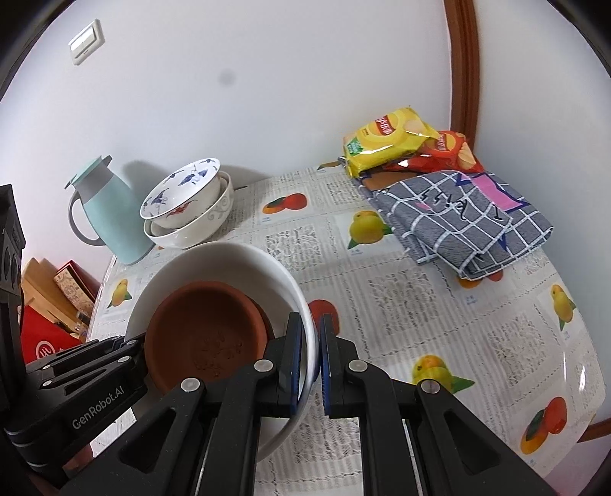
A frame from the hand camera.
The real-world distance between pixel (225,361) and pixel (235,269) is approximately 2.2 inches.
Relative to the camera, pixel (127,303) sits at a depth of 13.5 inches.
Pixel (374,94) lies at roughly 16.1 inches from the camera.
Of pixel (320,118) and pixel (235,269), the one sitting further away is pixel (320,118).
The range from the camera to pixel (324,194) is 16.7 inches.
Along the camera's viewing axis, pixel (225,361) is 4.7 inches out.
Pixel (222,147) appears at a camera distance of 17.2 inches.
